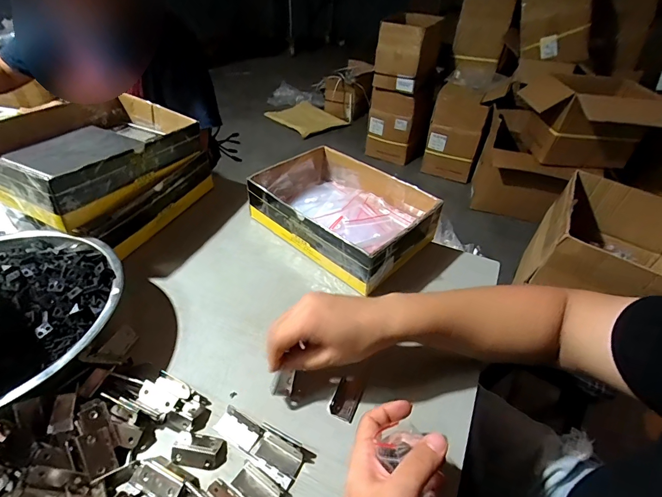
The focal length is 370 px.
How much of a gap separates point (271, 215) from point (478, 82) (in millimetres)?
1944

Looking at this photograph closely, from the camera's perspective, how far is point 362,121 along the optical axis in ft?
8.907

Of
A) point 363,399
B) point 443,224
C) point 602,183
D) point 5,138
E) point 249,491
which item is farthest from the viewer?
point 443,224

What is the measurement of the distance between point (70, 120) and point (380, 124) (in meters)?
1.931

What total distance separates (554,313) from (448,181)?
203.5 centimetres

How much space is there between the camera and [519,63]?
1.967 meters

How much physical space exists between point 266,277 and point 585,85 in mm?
1985

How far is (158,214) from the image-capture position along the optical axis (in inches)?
22.06

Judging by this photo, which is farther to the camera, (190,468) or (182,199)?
(182,199)

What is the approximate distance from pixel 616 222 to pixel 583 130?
1.050 metres

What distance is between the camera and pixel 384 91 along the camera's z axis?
2084 mm

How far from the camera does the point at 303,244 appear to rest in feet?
1.750

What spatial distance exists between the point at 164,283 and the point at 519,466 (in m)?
0.535

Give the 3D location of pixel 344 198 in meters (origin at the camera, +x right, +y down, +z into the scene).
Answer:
(0.022, -0.083, 0.606)

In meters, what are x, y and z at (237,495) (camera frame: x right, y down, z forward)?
(-0.080, 0.210, 0.313)

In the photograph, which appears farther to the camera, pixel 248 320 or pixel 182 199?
pixel 182 199

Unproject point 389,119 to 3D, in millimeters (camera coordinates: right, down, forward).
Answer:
(348, -766, 2186)

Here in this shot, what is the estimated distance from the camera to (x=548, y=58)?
191.3cm

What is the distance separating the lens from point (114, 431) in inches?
12.93

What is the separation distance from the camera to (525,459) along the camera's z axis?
49.7 cm

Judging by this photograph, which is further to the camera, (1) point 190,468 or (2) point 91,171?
(2) point 91,171

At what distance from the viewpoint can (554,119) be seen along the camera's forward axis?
1.587 metres

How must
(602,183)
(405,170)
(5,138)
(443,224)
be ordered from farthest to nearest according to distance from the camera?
1. (405,170)
2. (443,224)
3. (602,183)
4. (5,138)
